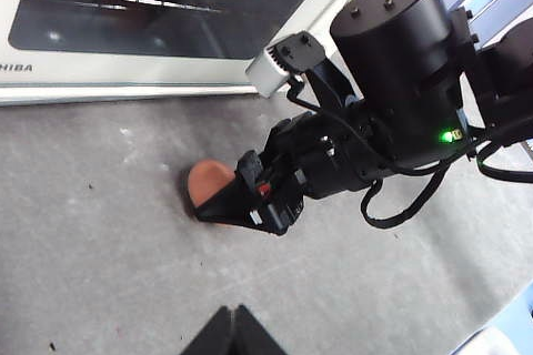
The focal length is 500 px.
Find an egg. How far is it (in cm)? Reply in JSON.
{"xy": [204, 182], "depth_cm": 40.7}
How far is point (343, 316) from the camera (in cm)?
45.7
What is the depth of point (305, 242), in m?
0.48
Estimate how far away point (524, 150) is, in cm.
93.3
